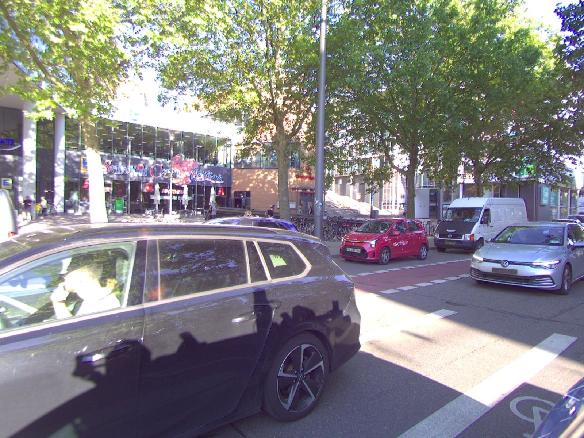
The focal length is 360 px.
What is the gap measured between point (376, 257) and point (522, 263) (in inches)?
176

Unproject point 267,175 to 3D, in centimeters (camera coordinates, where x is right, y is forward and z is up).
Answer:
(-305, 4495, 520)

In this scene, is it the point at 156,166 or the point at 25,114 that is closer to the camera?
the point at 25,114

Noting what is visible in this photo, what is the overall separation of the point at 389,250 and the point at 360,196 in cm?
6817

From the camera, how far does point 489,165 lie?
32.7 metres

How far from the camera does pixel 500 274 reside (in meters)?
7.82

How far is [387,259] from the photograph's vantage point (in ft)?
38.4

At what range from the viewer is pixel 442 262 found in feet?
39.2

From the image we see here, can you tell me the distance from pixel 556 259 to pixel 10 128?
45.6 m

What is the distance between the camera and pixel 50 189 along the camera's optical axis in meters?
34.2

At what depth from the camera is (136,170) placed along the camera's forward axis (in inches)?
1537

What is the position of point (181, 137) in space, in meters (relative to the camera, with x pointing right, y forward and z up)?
(-12.95, 42.01, 9.21)

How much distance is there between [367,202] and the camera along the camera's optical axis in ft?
248

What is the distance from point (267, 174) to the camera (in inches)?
1770

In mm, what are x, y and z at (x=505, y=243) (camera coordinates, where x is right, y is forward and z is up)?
(4789, 8229, -530)

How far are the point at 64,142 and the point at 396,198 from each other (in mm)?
56766

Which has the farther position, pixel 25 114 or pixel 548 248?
pixel 25 114

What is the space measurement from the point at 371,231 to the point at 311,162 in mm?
6911

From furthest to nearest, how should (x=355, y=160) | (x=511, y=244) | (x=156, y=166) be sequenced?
(x=156, y=166) → (x=355, y=160) → (x=511, y=244)

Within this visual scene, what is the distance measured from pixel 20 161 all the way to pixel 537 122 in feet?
130

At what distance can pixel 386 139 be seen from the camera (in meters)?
25.1

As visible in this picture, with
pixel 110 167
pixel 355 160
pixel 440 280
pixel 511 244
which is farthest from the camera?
pixel 110 167

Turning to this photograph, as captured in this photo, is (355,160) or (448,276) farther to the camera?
(355,160)
